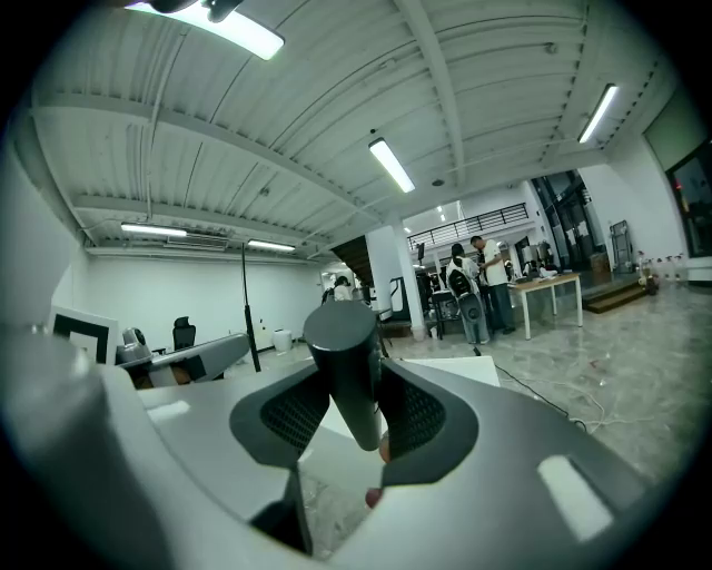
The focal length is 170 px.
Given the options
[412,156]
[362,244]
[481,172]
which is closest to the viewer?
[412,156]

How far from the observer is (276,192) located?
2.37 m

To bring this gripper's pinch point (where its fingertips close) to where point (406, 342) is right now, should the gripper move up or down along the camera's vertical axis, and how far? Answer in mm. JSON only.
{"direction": "down", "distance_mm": 1220}

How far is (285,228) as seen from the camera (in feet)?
11.73

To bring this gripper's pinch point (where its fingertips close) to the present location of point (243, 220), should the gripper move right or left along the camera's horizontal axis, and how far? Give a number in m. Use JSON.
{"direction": "left", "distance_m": 2.170}

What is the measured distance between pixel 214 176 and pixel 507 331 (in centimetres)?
496.4

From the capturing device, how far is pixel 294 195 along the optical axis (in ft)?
8.42

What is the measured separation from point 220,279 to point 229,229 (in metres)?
1.39

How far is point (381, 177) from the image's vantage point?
2494 mm

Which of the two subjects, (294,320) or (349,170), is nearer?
(349,170)

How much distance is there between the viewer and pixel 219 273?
355.8 cm

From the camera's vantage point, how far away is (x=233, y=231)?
3107 millimetres

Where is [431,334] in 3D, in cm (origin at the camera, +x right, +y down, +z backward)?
(151.1, 112.3, -315.6)

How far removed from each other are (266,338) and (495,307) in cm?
535.0

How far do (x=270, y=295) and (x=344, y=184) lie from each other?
3705mm

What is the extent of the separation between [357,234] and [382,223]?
2.361ft

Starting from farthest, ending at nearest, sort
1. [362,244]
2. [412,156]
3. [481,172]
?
[362,244]
[481,172]
[412,156]

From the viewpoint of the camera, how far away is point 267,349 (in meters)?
4.20

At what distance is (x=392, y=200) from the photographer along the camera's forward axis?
10.829 ft

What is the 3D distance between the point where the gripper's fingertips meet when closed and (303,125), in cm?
215.7

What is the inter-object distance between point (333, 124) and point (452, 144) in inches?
63.43

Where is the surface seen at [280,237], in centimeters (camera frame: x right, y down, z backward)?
(-192.3, -105.6, -401.5)

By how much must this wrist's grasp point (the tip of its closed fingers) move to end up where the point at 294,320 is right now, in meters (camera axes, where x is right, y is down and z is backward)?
(-1.962, 1.245, -4.966)

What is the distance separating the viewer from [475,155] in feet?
6.59

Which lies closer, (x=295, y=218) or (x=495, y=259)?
(x=495, y=259)

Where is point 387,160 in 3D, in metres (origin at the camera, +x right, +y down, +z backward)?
(0.370, -1.399, -1.737)

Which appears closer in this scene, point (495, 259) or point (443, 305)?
point (495, 259)
